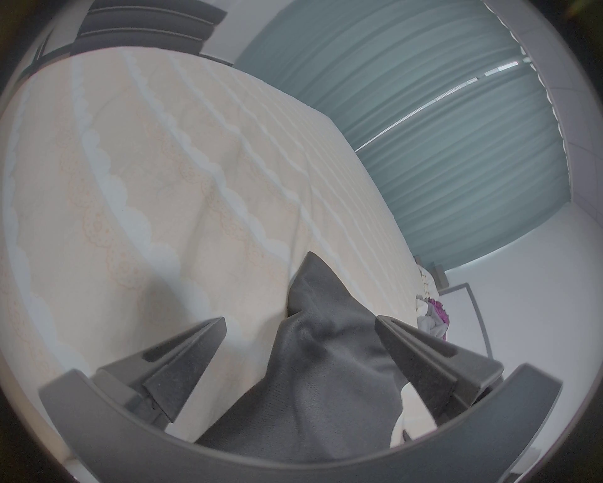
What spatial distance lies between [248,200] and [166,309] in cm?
11.3

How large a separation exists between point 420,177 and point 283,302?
1.65 meters

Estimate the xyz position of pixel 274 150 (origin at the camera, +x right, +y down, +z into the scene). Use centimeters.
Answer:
(-4.0, -13.7, 22.4)

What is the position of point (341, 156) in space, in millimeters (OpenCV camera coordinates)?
(160, -340, 593)

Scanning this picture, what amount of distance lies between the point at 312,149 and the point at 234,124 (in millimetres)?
220

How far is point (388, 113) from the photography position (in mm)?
1032

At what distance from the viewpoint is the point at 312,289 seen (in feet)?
0.50

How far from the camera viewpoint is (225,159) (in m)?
0.14

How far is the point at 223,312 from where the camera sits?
0.09 m

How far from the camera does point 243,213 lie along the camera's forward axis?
5.47 inches

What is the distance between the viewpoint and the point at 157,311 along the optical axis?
64 millimetres

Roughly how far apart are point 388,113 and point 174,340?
5.488 feet

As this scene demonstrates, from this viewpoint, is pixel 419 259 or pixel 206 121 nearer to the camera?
pixel 206 121

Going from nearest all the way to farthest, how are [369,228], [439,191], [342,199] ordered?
[342,199] < [369,228] < [439,191]

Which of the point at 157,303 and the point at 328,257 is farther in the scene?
the point at 328,257

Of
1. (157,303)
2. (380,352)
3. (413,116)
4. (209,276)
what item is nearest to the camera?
(157,303)

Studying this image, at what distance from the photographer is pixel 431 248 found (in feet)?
4.87

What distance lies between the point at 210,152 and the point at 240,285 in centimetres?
12.8

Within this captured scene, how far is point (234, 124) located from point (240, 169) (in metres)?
0.09

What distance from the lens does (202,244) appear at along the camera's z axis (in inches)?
3.93

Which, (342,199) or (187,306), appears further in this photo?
(342,199)

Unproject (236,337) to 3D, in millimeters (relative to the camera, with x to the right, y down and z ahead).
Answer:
(-42, 63, 93)

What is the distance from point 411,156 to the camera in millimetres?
1145
